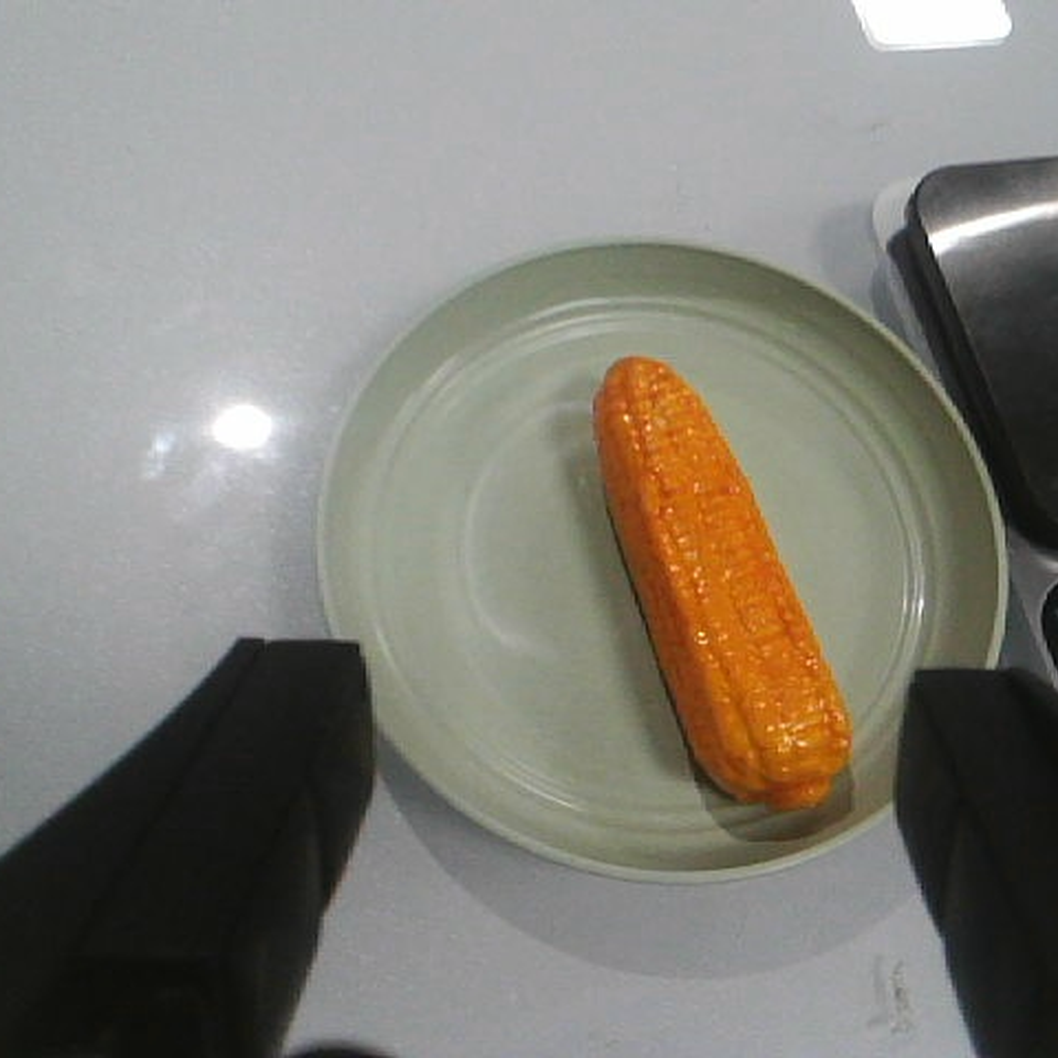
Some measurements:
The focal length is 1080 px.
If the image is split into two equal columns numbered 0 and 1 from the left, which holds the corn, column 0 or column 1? Column 1
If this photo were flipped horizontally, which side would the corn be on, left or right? Left
